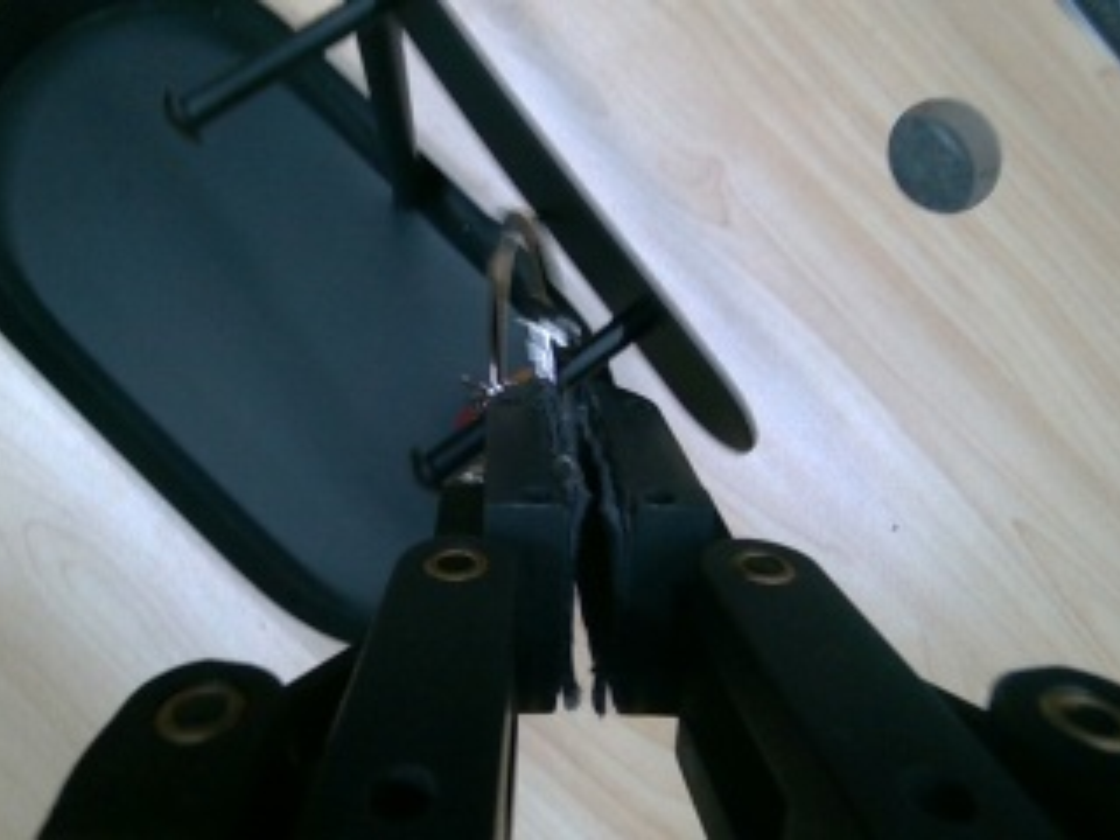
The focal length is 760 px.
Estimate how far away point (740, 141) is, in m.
0.315
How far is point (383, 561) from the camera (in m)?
0.302
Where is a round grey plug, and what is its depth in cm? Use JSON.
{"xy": [939, 148], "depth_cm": 32.2}
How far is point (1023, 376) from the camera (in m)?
0.317
